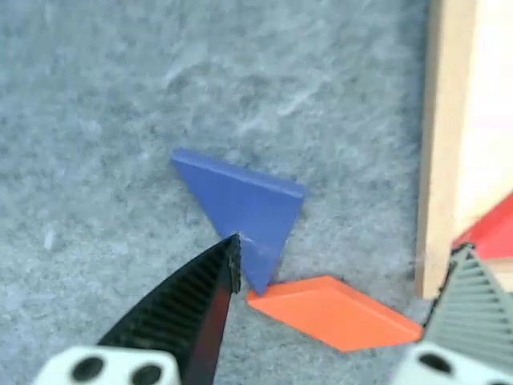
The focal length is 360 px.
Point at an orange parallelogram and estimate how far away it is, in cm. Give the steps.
Pixel: (319, 306)
Opposite edges: (322, 341), (348, 286)
Size in pixels = sqrt((348 - 322)^2 + (341 - 286)^2) = 61 px
Actual size ≈ 2.6 cm
Depth = focal length * actual size / size in pixels = 360 * 2.6 / 61 = 15.3 cm
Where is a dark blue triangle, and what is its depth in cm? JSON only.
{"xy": [250, 204], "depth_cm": 12.5}
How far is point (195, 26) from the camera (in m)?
0.110
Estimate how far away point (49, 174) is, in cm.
13.3
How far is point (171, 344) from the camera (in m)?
0.082
